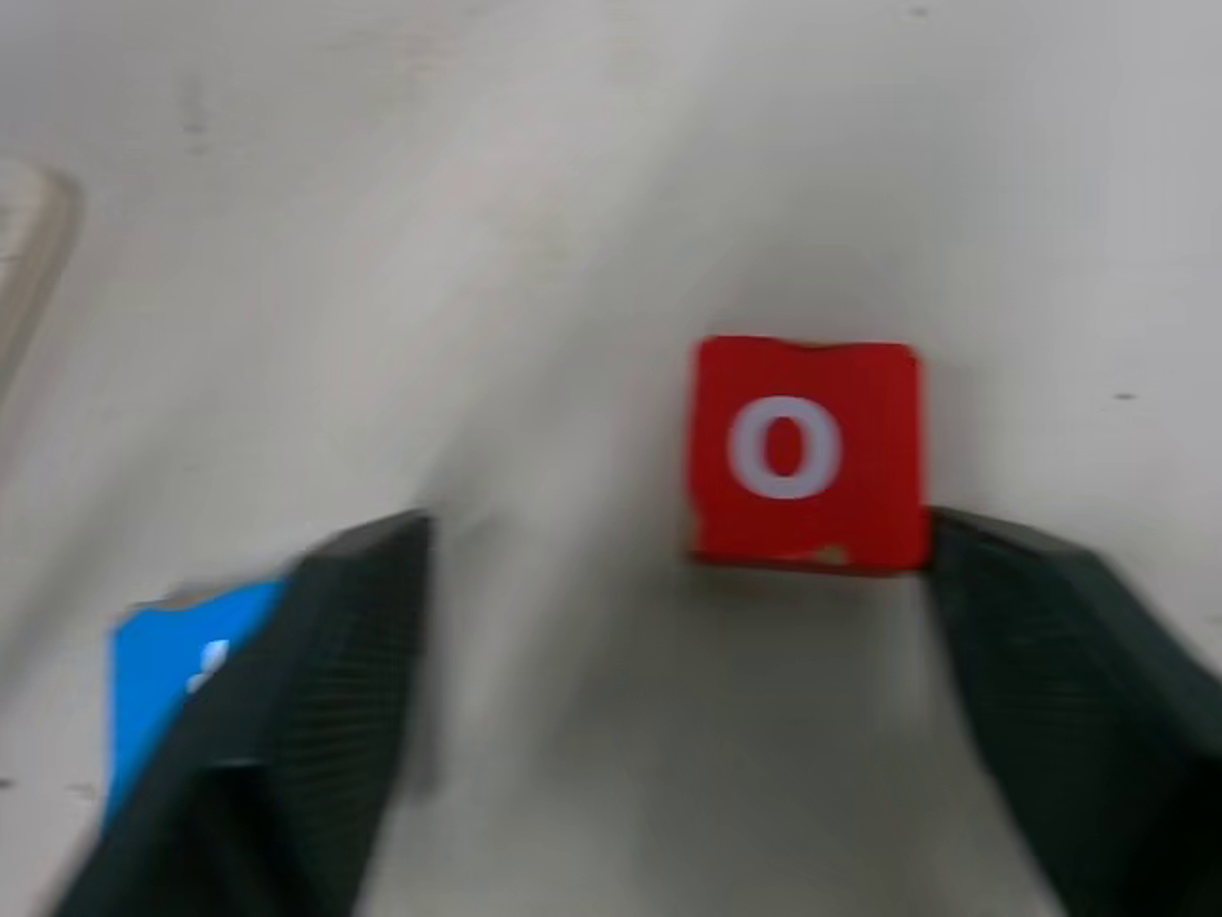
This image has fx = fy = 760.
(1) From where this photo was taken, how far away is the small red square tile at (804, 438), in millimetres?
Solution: 98 millimetres
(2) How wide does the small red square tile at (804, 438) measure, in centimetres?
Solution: 3.0 centimetres
